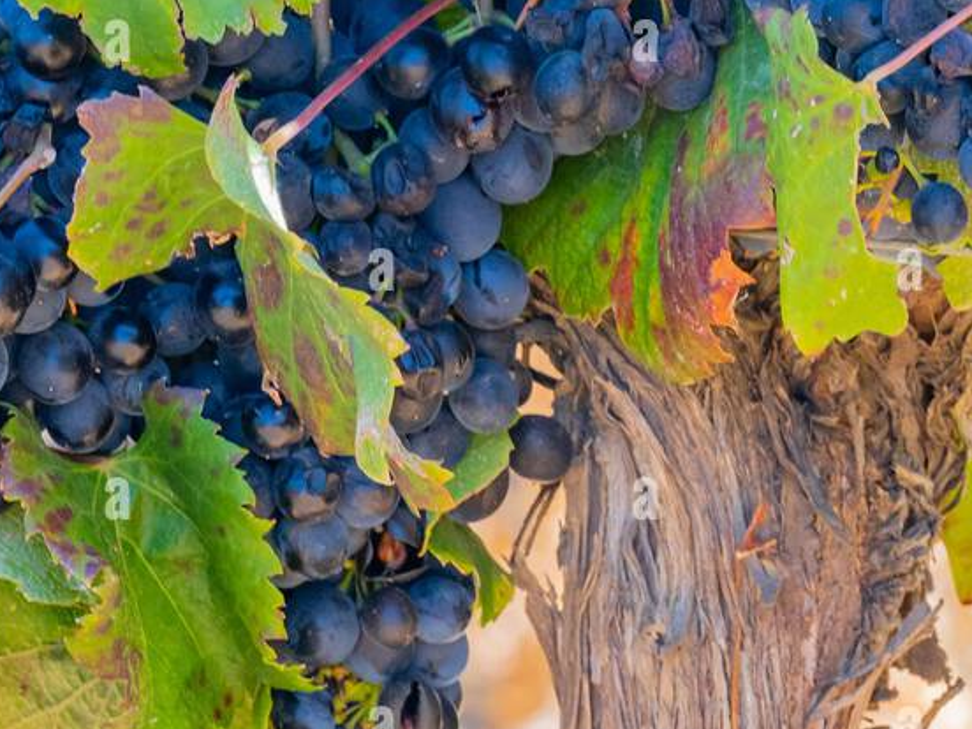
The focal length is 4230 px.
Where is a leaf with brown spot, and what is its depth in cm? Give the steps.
Pixel: (286, 280)
Edges: (95, 101), (451, 502)
Size in pixels = √((451 - 95)² + (502 - 101)²) = 536 px
Physical size ≈ 9.6 cm
Depth = focal length · physical size / size in pixels = 4230 · 9.6 / 536 = 75.8 cm
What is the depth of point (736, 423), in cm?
83.8
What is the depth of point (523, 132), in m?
0.79
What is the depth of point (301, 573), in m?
0.79
